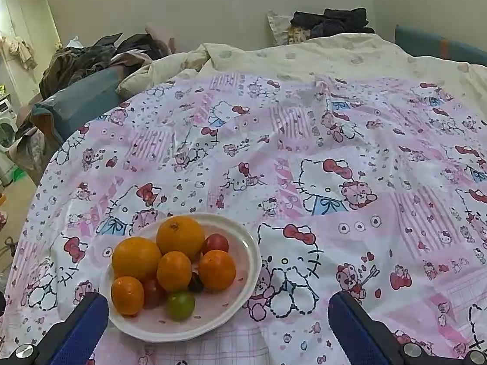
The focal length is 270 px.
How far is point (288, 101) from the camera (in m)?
0.548
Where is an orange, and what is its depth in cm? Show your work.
Pixel: (218, 267)
Edge pixels: (217, 250), (217, 291)
Size in pixels = 291 − 250 = 41 px
Real size ≈ 4.5 cm
Depth = focal length × real size / size in pixels = 270 × 4.5 / 41 = 29.6 cm
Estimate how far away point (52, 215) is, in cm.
46.8
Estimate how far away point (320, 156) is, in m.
0.436
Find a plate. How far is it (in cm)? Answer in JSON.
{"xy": [150, 326], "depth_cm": 26.8}
